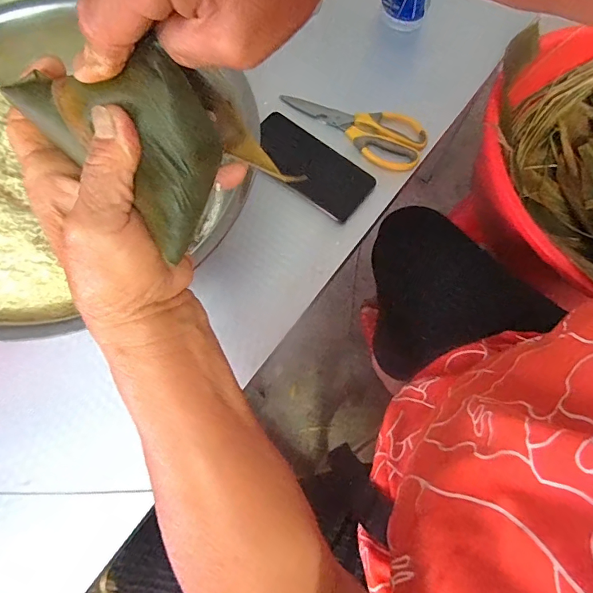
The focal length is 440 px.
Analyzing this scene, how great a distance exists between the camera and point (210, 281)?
0.496 m

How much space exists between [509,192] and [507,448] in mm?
460

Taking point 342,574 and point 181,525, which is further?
point 342,574

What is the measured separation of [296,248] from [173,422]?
0.318m

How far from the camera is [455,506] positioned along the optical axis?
25.4 cm

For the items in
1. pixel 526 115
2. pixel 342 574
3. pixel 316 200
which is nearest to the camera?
pixel 342 574

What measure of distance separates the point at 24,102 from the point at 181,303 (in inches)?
4.59

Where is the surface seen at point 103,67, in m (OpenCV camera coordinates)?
(-0.080, -0.096, 0.176)

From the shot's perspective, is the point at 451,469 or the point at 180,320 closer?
the point at 180,320

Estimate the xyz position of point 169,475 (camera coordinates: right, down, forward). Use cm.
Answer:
(-6.0, 8.4, 22.4)

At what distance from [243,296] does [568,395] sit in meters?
0.327

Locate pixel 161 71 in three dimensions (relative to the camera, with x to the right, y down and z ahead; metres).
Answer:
(-0.058, -0.097, 0.182)

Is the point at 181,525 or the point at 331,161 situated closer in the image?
the point at 181,525

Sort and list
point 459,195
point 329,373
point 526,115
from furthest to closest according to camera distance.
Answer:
point 459,195
point 329,373
point 526,115

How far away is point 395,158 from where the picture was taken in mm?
535

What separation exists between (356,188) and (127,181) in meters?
0.379

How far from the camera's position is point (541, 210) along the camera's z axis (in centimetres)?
73.5

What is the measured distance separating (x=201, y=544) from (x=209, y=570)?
0.042 feet

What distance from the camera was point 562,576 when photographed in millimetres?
181

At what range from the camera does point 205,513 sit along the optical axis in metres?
0.224

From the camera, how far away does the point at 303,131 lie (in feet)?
1.773

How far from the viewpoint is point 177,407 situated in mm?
216

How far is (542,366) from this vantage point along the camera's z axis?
28.3cm
